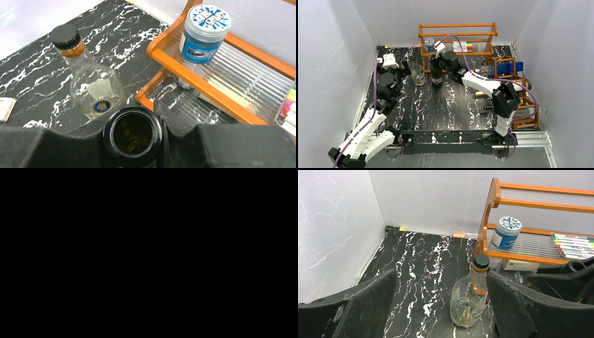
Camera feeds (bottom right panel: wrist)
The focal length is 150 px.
Relative to my fingertips, how far to the side is the small box at (516, 264)?
10.0 in right
What's the spacing between the jaw tips and the blue jar at (506, 233)?
11.9 in
Along the approach axis only, how far from the fingertips to the small box at (516, 264)?
8.8 in
